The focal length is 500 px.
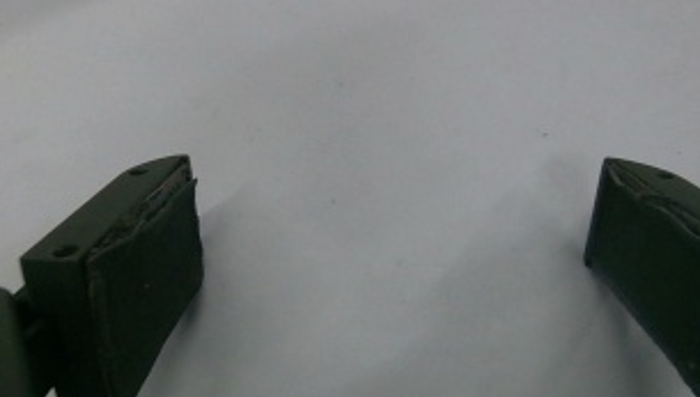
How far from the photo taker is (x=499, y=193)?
0.358 ft

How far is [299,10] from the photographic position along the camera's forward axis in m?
0.132

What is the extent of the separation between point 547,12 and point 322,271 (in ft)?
0.302

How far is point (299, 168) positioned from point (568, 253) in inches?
2.39

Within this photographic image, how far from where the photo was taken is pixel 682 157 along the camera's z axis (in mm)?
113

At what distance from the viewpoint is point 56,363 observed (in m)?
0.065

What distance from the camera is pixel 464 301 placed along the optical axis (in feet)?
0.326

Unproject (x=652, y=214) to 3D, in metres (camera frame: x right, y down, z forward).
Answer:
(0.046, 0.002, 0.074)

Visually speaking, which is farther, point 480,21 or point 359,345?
point 480,21

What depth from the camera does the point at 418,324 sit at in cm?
9.8

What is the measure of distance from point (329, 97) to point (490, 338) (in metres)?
0.065

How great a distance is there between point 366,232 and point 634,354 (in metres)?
0.058

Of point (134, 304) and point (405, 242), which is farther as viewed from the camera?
point (405, 242)

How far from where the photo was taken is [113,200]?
0.076 metres

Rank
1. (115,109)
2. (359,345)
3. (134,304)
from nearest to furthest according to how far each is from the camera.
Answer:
(134,304) → (359,345) → (115,109)

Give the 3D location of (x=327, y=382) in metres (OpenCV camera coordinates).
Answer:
(-0.004, 0.034, 0.093)

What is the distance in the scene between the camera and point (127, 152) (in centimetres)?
11.5

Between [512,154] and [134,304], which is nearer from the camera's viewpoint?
[134,304]

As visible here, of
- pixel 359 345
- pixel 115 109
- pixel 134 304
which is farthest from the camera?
pixel 115 109

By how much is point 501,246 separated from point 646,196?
0.033 meters

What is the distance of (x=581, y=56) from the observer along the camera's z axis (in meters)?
0.125

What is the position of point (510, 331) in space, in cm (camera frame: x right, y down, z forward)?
(3.1, 2.6, 9.7)

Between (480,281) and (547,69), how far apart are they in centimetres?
5.9
